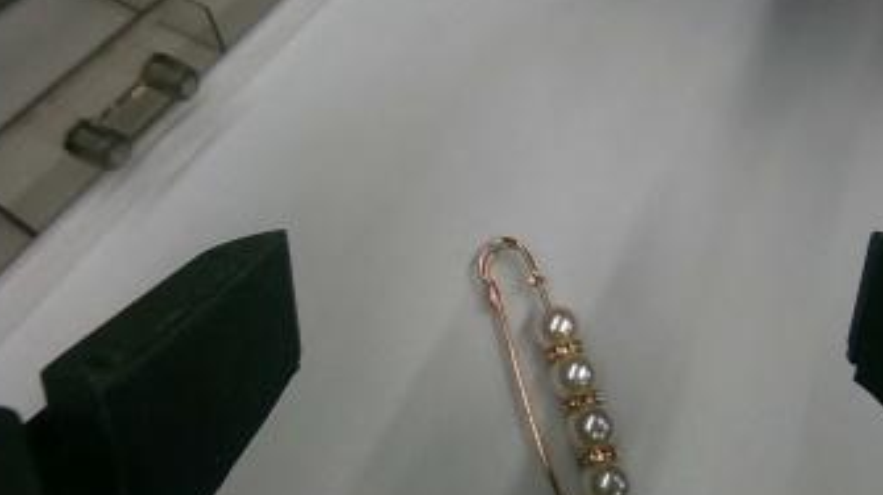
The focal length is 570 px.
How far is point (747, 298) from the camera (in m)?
0.163
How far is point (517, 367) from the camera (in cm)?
14.4
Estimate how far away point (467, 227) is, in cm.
16.1
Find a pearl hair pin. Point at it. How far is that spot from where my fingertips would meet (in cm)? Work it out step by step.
Where the fingertips would meet: at (570, 251), depth ~ 11.4 cm
Pearl hair pin: at (604, 483), depth ~ 12.6 cm
Ahead = object depth - fingertip depth = 12.6 - 11.4 = 1.2 cm
Right of the fingertips ~ 0.9 cm
Down from the fingertips ~ 5.2 cm
Straight-line distance = sqrt(ahead**2 + right**2 + down**2) = sqrt(1.2**2 + 0.9**2 + 5.2**2) = 5.4 cm
